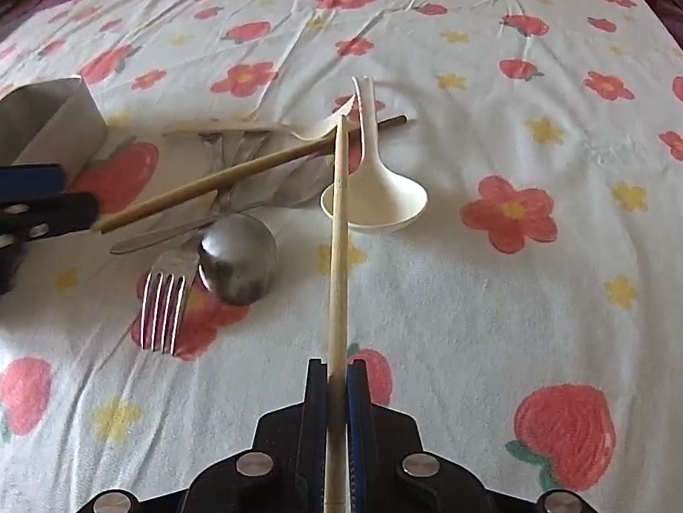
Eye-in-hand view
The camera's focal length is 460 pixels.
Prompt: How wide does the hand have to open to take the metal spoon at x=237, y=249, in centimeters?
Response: 4.0 cm, roughly.

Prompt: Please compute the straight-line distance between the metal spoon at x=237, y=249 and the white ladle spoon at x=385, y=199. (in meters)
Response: It's about 0.085 m.

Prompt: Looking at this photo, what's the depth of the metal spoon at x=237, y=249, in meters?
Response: It's roughly 0.232 m from the lens.

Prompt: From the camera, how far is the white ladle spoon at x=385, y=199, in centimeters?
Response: Depth: 25.0 cm.

